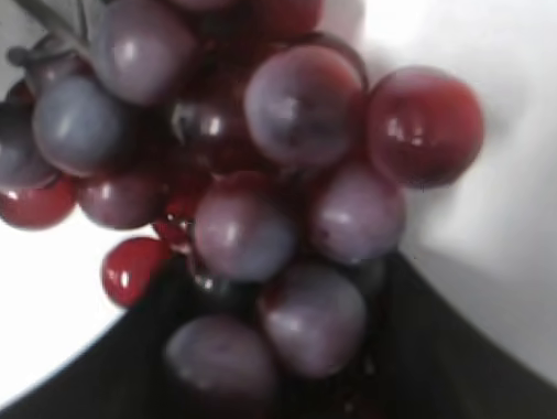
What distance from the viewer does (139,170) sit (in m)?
0.101

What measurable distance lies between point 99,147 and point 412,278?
2.44 inches

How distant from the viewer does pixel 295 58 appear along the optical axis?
81 millimetres

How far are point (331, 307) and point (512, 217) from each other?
4.0 cm

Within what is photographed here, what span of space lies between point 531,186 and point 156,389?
0.073 meters

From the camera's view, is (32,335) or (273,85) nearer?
(273,85)

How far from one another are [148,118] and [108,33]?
0.017 m

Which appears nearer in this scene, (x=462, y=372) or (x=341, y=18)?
(x=462, y=372)

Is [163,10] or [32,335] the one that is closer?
[163,10]

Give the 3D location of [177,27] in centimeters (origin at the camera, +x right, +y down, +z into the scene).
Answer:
(-1.6, -3.0, 8.7)

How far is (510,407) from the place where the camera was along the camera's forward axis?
6.7 centimetres

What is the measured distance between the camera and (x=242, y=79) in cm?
9.1

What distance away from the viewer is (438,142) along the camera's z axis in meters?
0.078

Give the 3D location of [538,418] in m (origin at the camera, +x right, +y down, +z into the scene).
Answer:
(0.031, 0.024, 0.064)

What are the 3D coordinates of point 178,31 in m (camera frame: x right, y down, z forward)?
(-0.016, -0.029, 0.087)

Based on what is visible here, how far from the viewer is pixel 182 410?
0.280ft

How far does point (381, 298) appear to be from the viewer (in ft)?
0.324

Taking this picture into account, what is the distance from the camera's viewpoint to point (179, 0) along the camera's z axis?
0.085 meters

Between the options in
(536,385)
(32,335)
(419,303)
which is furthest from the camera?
(32,335)

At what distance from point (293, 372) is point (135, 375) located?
0.087 ft

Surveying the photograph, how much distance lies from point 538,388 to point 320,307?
0.033 metres

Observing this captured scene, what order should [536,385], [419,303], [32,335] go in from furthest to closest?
[32,335], [419,303], [536,385]

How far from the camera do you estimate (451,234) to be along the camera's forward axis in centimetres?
10.6
